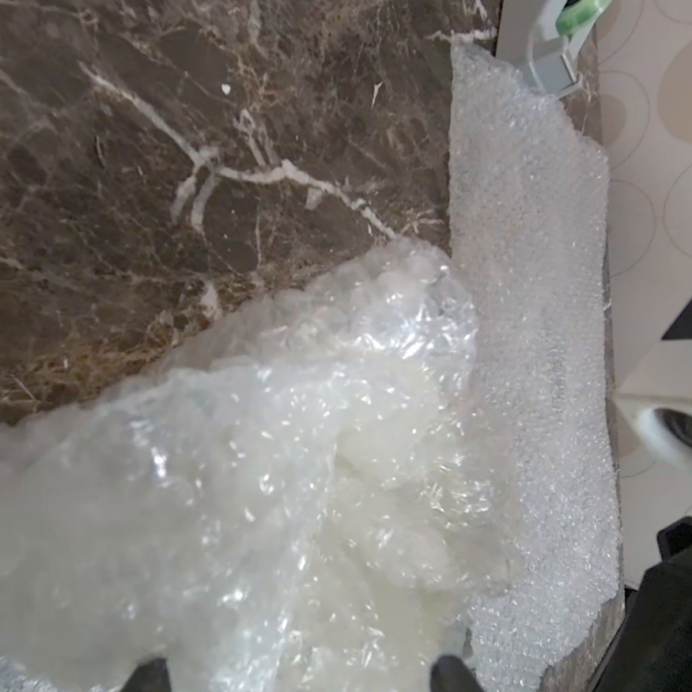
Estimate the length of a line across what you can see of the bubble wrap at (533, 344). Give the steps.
Actual size ≈ 39.7 cm
Edge pixels: (525, 87), (544, 670)
Size in pixels = sqrt((544 - 525)^2 + (670 - 87)^2) = 583 px
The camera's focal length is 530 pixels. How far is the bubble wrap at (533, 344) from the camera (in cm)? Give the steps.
Distance = focal length * actual size / size in pixels = 530 * 39.7 / 583 = 36.1 cm
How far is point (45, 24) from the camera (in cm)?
15.5
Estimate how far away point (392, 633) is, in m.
0.151
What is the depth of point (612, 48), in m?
0.591
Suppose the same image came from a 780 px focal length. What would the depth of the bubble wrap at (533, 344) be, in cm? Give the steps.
Distance = focal length * actual size / size in pixels = 780 * 39.7 / 583 = 53.1 cm
